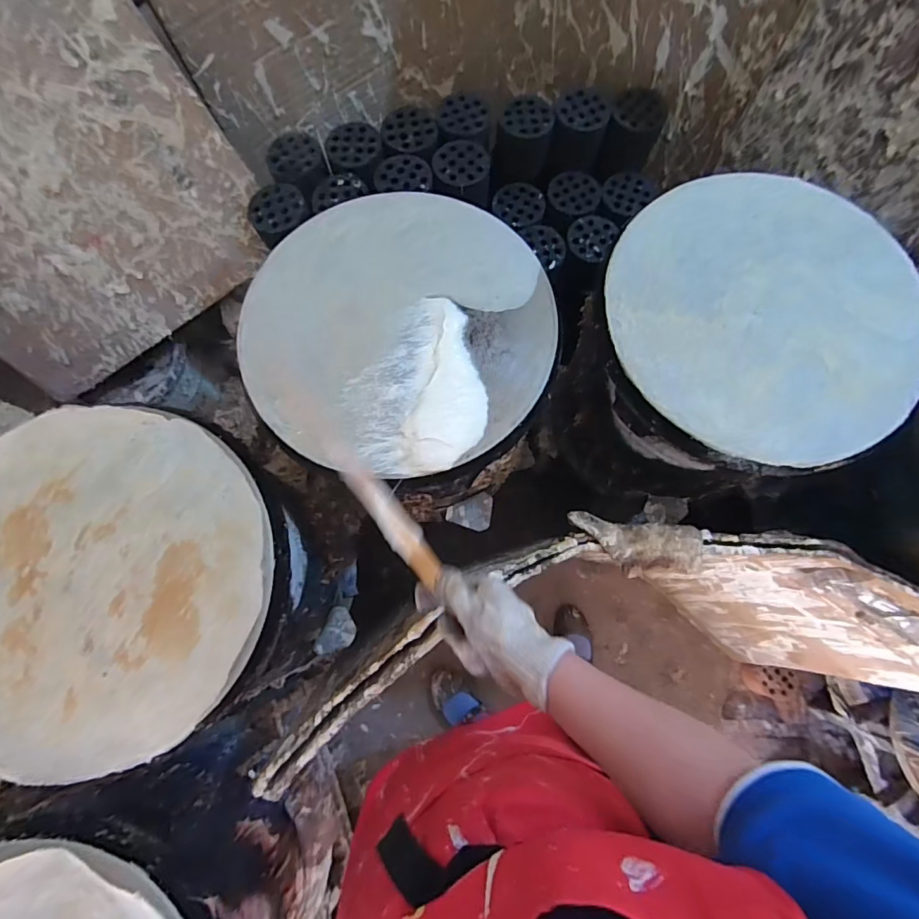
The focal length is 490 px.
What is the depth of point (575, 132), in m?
0.852
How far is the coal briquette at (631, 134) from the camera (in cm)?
90.2
